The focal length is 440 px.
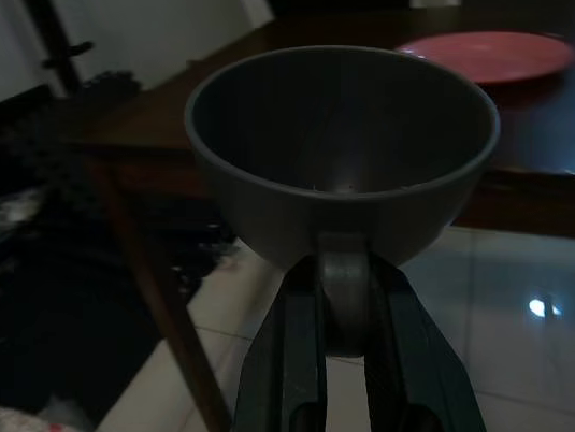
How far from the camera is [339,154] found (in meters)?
0.182

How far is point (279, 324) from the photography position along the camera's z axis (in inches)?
3.06

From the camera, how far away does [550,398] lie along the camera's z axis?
2.759 ft

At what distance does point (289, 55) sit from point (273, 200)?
0.273 ft

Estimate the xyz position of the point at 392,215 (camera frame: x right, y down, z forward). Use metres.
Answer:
(0.025, 0.000, 0.102)

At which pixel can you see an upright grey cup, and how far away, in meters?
[343,153], 0.182 meters

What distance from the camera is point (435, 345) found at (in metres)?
0.075

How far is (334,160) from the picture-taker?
184 millimetres

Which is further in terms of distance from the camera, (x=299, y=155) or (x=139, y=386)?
(x=139, y=386)

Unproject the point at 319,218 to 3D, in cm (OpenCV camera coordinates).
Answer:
(0.8, 0.1, 10.2)

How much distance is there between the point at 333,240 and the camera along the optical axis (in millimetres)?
100

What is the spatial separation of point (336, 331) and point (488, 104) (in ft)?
0.264

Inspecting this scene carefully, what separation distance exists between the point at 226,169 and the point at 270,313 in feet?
0.129

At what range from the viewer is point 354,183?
18.7 cm

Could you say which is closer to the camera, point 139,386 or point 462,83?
point 462,83

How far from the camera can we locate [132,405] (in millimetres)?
936

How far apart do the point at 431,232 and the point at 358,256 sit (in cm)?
3.4

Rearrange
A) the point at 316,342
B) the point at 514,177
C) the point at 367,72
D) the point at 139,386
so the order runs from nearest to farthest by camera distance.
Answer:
the point at 316,342 → the point at 367,72 → the point at 514,177 → the point at 139,386
